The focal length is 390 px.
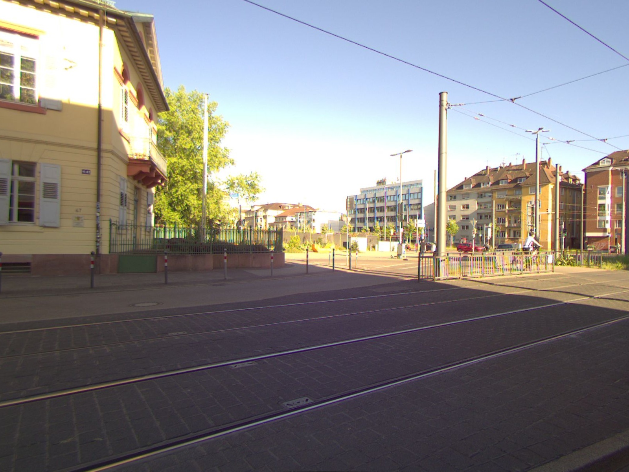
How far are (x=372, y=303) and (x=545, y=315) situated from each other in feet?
10.7

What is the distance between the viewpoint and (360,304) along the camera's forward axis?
8.00 m

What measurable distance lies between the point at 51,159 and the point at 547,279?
1733 centimetres

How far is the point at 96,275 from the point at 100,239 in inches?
63.8

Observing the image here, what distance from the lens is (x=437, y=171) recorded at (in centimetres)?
1371

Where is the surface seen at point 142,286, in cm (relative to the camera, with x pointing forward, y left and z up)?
(1120, 490, -139)

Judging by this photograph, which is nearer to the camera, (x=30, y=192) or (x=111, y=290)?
(x=111, y=290)

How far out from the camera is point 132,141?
58.2 ft

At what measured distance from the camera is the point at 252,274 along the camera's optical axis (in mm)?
14517

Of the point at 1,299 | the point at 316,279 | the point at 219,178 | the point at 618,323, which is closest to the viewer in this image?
the point at 618,323

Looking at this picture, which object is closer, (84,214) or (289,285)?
(289,285)

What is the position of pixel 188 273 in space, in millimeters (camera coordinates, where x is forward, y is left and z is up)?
(14270, 4588, -1297)

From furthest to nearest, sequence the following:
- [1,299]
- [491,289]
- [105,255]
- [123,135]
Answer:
1. [123,135]
2. [105,255]
3. [491,289]
4. [1,299]

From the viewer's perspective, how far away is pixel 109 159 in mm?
14422

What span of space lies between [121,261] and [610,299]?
600 inches

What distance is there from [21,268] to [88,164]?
3.93 m

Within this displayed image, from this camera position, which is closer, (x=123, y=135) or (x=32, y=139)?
(x=32, y=139)

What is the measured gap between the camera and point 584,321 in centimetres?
657

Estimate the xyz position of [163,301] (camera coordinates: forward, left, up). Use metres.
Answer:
(8.63, 3.32, -1.37)

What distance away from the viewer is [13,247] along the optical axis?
12.9 metres

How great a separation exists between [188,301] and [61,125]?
9126 mm

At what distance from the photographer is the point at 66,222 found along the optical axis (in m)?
13.7

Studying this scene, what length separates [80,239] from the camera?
13841mm
